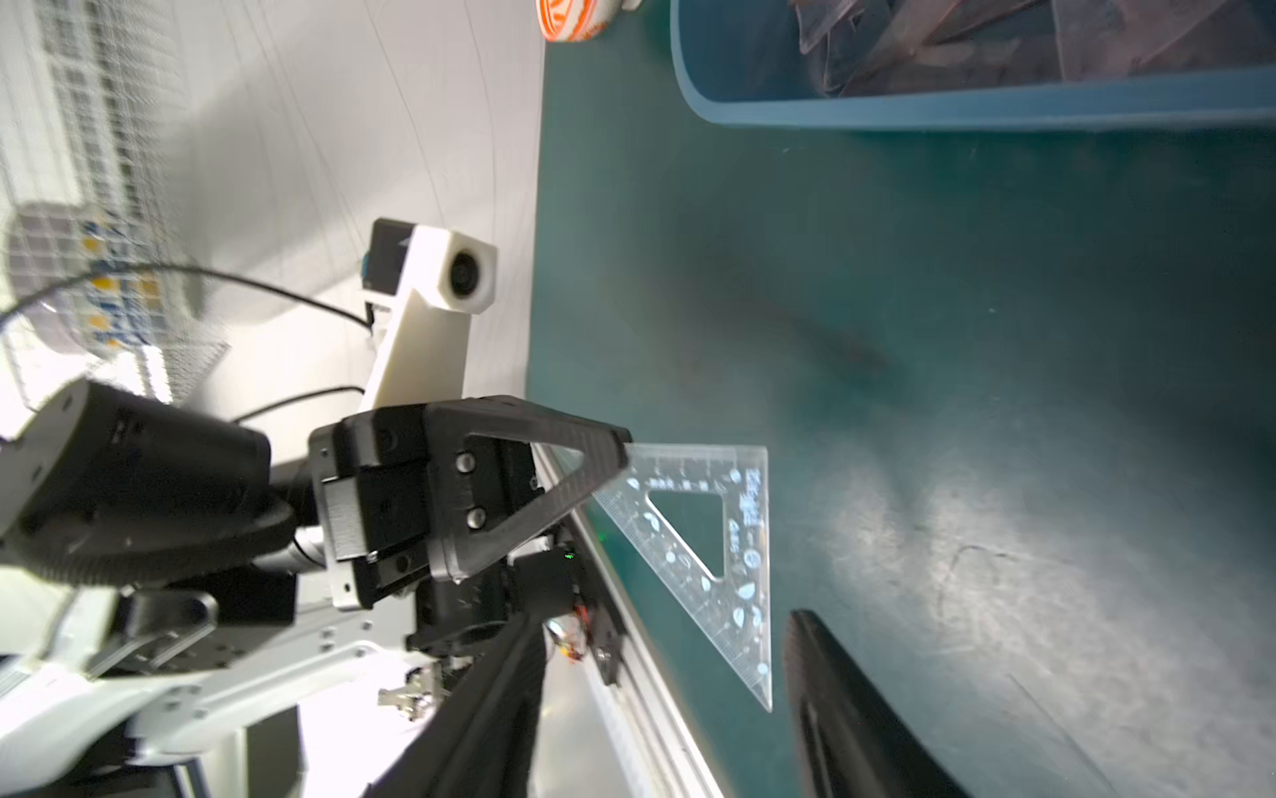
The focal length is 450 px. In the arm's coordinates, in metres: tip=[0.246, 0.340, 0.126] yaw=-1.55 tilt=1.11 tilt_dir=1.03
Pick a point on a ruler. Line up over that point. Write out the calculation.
Ruler: pixel (745, 551)
Spot straight below the gripper: (949, 554)
Gap right in the picture ≈ -0.023 m
Gap up in the picture ≈ 0.005 m
Picture right, in the arm's axes = (cos(yaw), sin(yaw)) = (cos(-1.55), sin(-1.55)) = (0.021, -1.000)
Picture up, in the arm's axes = (-sin(yaw), cos(yaw)) = (1.000, 0.021)
Move = gap right × picture right + gap up × picture up = -0.023 × (0.021, -1.000) + 0.005 × (1.000, 0.021) = (0.005, 0.023) m
Goal = tip + move = (0.246, 0.340) + (0.005, 0.023) = (0.251, 0.363) m
Distance to move = √(0.005² + 0.023²) = 0.024 m
Lined up already (within 0.02 m)? 0.024 ≥ 0.02, so no
